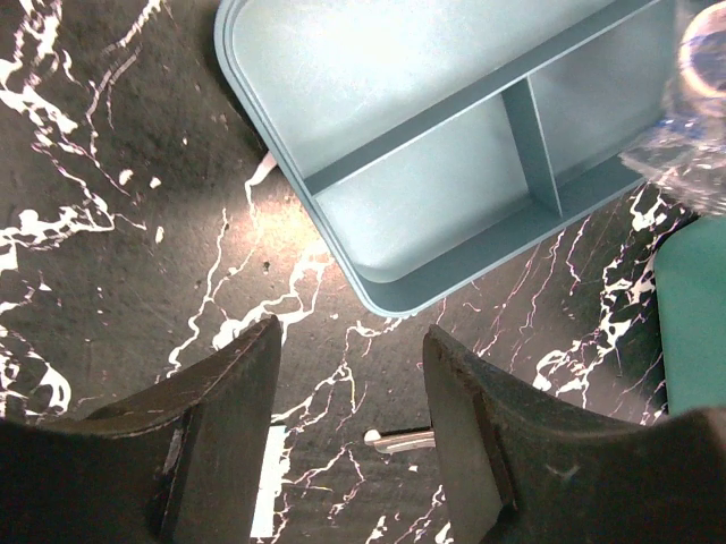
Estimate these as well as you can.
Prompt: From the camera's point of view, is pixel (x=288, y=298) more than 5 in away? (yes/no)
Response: Yes.

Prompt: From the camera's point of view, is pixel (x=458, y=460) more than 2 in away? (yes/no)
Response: Yes.

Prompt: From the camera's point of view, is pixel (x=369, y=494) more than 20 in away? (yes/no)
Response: No.

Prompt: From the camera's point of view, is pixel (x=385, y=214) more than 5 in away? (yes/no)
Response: Yes.

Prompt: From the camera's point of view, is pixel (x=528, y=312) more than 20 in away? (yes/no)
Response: No.

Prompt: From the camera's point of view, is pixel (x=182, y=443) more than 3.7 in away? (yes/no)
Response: No.

